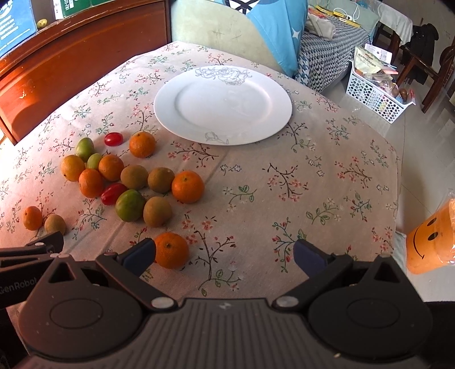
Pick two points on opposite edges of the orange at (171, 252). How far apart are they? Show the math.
Real size ≈ 3.1 cm
Endpoints: (170, 232), (173, 269)
Size in pixels = √((173 − 170)² + (269 − 232)²) = 37 px
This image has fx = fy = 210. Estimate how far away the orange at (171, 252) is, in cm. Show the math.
Depth = focal length × real size / size in pixels = 210 × 3.1 / 37 = 17.6 cm
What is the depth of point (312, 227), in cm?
20.9
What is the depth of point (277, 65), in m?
0.355
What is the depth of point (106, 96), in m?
0.319
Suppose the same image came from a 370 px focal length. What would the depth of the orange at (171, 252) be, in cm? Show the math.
Depth = focal length × real size / size in pixels = 370 × 3.1 / 37 = 31.0 cm
